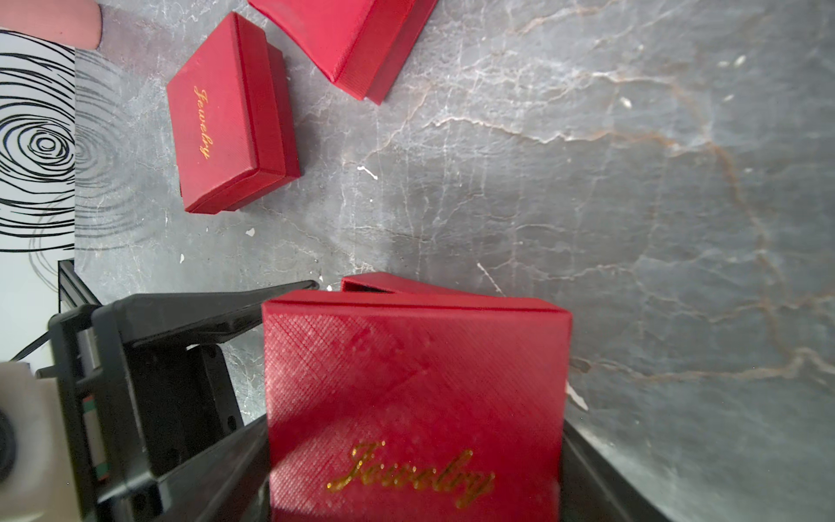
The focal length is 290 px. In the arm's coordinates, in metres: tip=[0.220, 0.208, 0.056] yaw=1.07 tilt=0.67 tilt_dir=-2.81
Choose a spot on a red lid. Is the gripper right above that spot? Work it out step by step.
Red lid: at (415, 384)
Spot straight below the gripper: (411, 426)
Error right in the image ≈ 0.010 m
Error up in the image ≈ 0.021 m
Image right, in the arm's axes = (cos(yaw), sin(yaw)) = (cos(1.07), sin(1.07)) = (0.480, 0.877)
Image up, in the arm's axes = (-sin(yaw), cos(yaw)) = (-0.877, 0.480)
Move = error right * image right + error up * image up = 0.010 * (0.480, 0.877) + 0.021 * (-0.877, 0.480) = (-0.014, 0.019) m
New position = tip + move = (0.220, 0.208) + (-0.014, 0.019) = (0.206, 0.227) m
Distance to move = sqrt((-0.014)^2 + 0.019^2) = 0.024 m
Lined up (within 0.02 m)? 0.024 >= 0.02, so no
